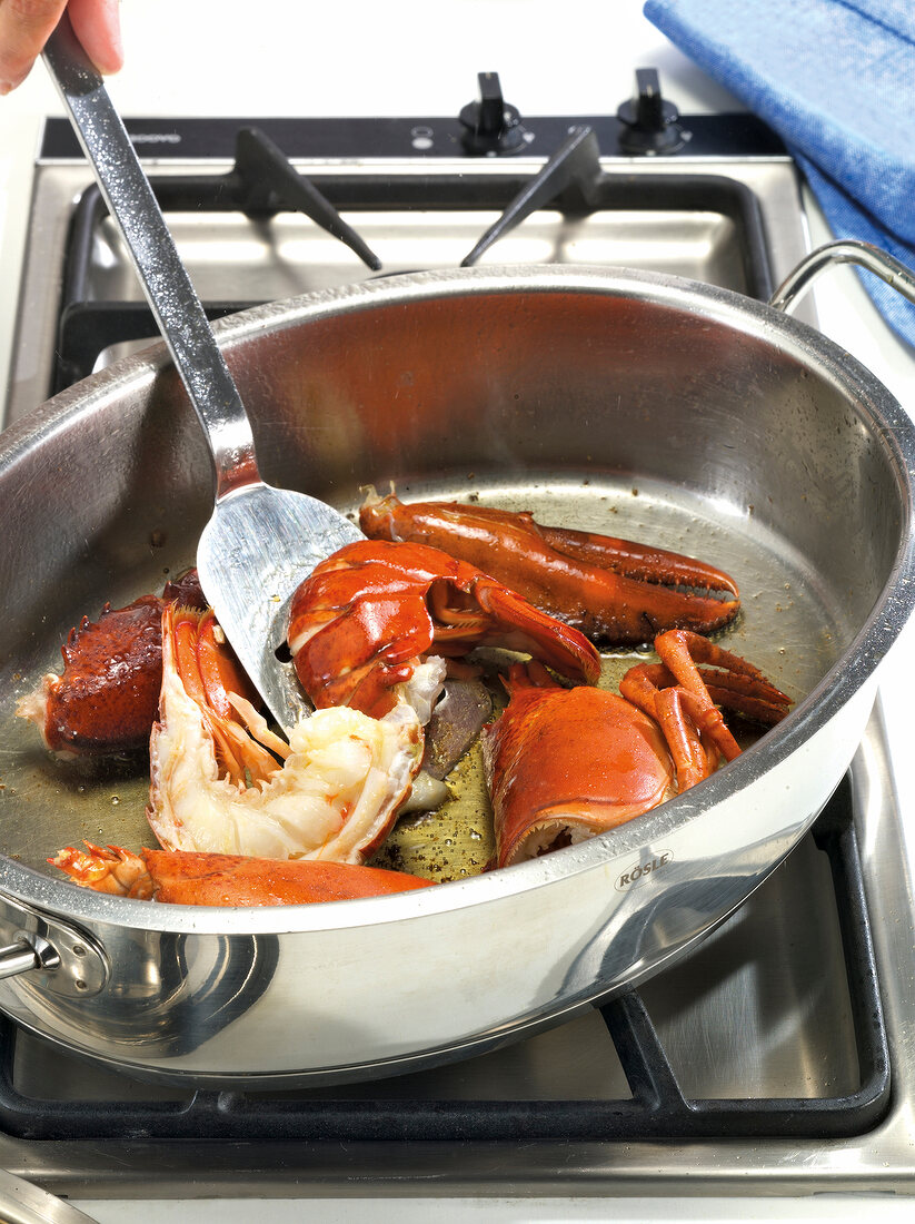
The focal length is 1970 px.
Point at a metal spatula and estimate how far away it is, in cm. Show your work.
Pixel: (245, 504)
Edges: (63, 15), (304, 710)
Size in pixels = sqrt((304 - 63)**2 + (710 - 15)**2) = 736 px
Real size ~ 23.9 cm
Depth = focal length * real size / size in pixels = 1970 * 23.9 / 736 = 64.0 cm
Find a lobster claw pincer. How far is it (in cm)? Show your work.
Pixel: (569, 566)
Edges: (364, 509), (734, 614)
Size in pixels = sqrt((734 - 364)**2 + (614 - 509)**2) = 385 px
Real size ~ 12.9 cm
Depth = focal length * real size / size in pixels = 1970 * 12.9 / 385 = 66.0 cm
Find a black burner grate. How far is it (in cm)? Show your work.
Pixel: (386, 194)
Edges: (68, 262), (743, 184)
Size in pixels = sqrt((743 - 68)**2 + (262 - 184)**2) = 679 px
Real size ~ 26.5 cm
Depth = focal length * real size / size in pixels = 1970 * 26.5 / 679 = 76.9 cm
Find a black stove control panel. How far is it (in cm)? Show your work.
Pixel: (456, 130)
Edges: (47, 136), (768, 130)
Size in pixels = sqrt((768 - 47)**2 + (136 - 130)**2) = 721 px
Real size ~ 29.7 cm
Depth = focal length * real size / size in pixels = 1970 * 29.7 / 721 = 81.1 cm
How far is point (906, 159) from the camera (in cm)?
76.1
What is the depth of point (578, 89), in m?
0.84
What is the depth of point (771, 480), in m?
0.68
